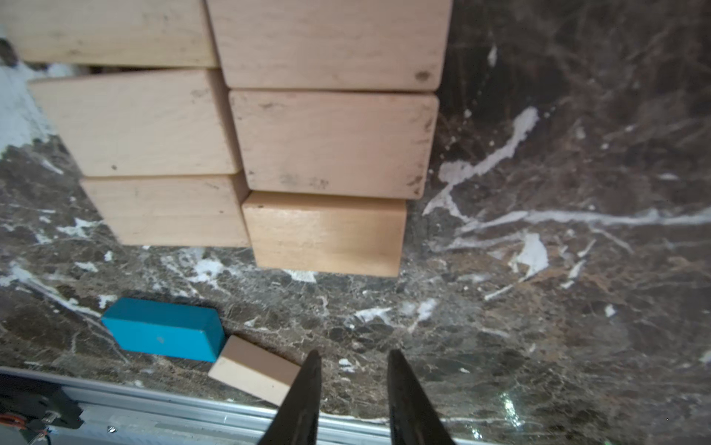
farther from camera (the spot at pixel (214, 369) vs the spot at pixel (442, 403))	the spot at pixel (442, 403)
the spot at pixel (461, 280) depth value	12 cm
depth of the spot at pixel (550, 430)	19 cm
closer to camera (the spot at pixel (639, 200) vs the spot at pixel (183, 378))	the spot at pixel (639, 200)
